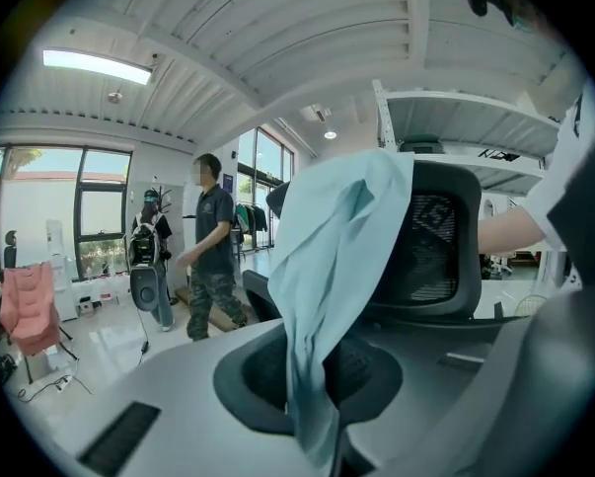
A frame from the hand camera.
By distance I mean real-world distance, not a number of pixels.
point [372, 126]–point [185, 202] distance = 755 centimetres
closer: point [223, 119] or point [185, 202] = point [223, 119]
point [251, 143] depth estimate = 427 centimetres
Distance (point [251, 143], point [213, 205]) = 453 centimetres
